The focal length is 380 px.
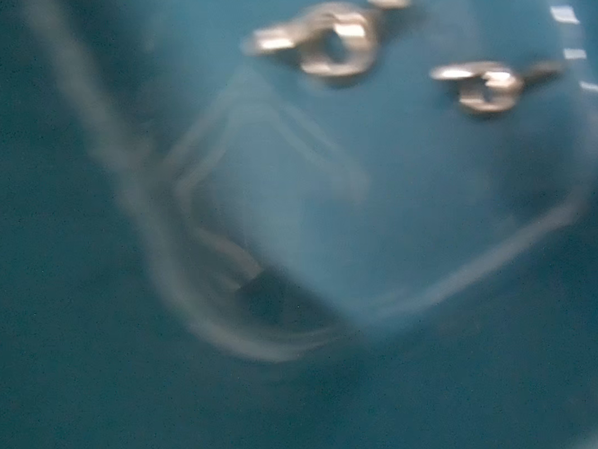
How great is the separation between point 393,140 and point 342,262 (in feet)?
0.125

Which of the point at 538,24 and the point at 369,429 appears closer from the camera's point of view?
the point at 369,429

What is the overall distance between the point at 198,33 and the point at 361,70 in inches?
1.82

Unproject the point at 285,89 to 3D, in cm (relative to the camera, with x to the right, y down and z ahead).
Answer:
(-0.3, -3.6, 11.3)

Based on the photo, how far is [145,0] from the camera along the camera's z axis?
11.5 cm

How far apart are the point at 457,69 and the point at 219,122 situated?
0.073 m

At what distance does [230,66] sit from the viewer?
0.114m

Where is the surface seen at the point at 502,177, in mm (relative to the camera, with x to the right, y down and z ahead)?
(66, -14, 111)

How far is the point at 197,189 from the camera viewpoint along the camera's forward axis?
0.376 ft

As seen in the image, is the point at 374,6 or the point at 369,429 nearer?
the point at 369,429

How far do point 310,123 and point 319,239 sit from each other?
32mm

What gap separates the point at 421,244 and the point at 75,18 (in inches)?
4.45

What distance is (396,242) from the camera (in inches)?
4.47

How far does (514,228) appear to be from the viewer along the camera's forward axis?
111 mm

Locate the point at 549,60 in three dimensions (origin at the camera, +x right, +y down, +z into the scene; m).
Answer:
(0.079, -0.048, 0.109)

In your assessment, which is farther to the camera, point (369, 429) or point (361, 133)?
point (361, 133)

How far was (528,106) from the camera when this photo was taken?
0.360ft

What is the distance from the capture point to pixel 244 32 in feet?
0.373

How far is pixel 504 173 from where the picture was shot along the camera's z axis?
0.365 ft

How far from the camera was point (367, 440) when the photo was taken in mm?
84

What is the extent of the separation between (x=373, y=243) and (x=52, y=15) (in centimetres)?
10.4
